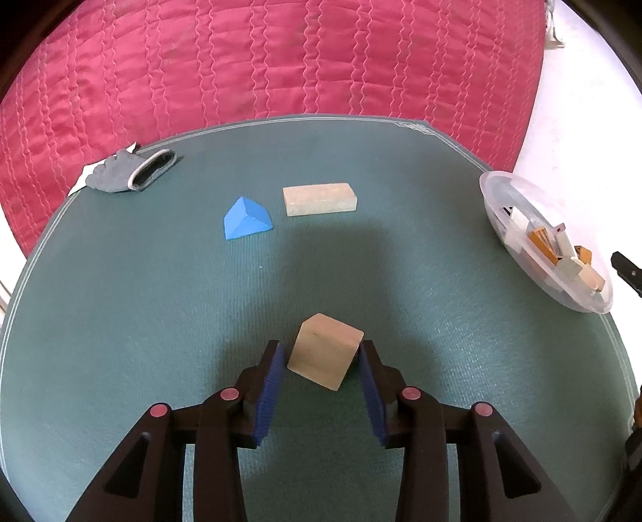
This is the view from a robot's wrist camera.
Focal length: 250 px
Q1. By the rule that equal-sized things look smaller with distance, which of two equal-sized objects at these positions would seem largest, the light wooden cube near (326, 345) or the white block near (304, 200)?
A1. the light wooden cube

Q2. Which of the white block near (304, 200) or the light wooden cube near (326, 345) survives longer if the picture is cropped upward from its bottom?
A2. the white block

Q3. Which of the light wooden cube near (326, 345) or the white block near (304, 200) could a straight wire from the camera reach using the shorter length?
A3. the light wooden cube

